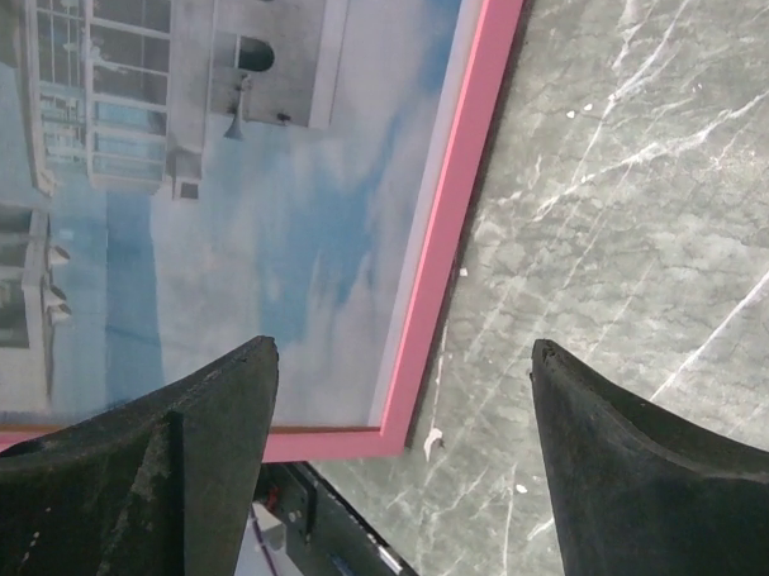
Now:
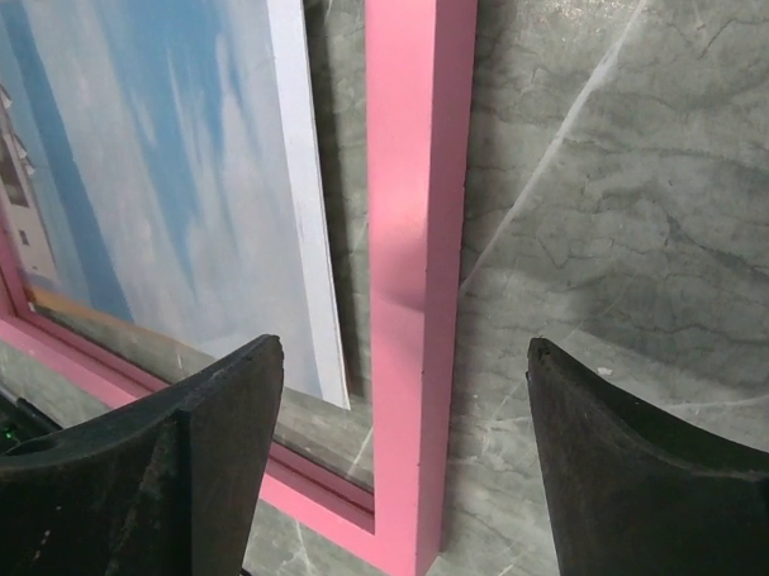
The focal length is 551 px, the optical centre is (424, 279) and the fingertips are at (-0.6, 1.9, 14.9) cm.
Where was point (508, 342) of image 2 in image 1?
[730, 395]
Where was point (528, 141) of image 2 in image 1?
[761, 257]
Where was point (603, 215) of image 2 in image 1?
out of view
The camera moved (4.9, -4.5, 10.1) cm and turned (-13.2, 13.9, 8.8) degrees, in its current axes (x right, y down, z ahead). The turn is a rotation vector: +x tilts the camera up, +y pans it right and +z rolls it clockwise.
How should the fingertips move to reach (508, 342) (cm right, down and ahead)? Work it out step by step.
Same point in image 1: (730, 395)
Lens distortion: small
With the camera's turn undone = (730, 395) rotated by (13.2, -13.9, -8.8) degrees = (574, 228)
Parallax in y = 228 - 342 = -114 px
Pixels from centre = 228 - 279 = -51 px
Depth = (focal length * move down - pixels from centre * move ahead) / parallax = (551 * (-4.5) - (-51) * 10.1) / (-114) = (-2479.5 - (-515.1)) / (-114) = -1964.4 / (-114) = 17.2 cm
Right of the camera = (x - centre x) * depth / focal length = (508 - 424) * 17.2 / 551 = 2.6 cm
Down from the camera = (y - centre y) * depth / focal length = (342 - 279) * 17.2 / 551 = 2.0 cm
Offset = (right, down, depth) - fingertips = (2.6, 2.0, 17.2) - (-0.6, 1.9, 14.9) = (3.2, 0.1, 2.3) cm
Would the fingertips close on that exact spot? no
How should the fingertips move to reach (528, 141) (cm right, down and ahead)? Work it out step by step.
Same point in image 1: (761, 257)
Lens distortion: small
With the camera's turn undone = (761, 257) rotated by (13.2, -13.9, -8.8) degrees = (593, 97)
Parallax in x = 593 - 528 = 65 px
Pixels from centre = 593 - 424 = 169 px
Depth = (focal length * move right - pixels from centre * move ahead) / parallax = (551 * 4.9 - 169 * 10.1) / 65 = (2699.9 - 1706.9) / 65 = 993 / 65 = 15.3 cm
Right of the camera = (x - centre x) * depth / focal length = (528 - 424) * 15.3 / 551 = 2.9 cm
Down from the camera = (y - centre y) * depth / focal length = (141 - 279) * 15.3 / 551 = -3.8 cm
Offset = (right, down, depth) - fingertips = (2.9, -3.8, 15.3) - (-0.6, 1.9, 14.9) = (3.5, -5.7, 0.4) cm
Would the fingertips close on that exact spot? no
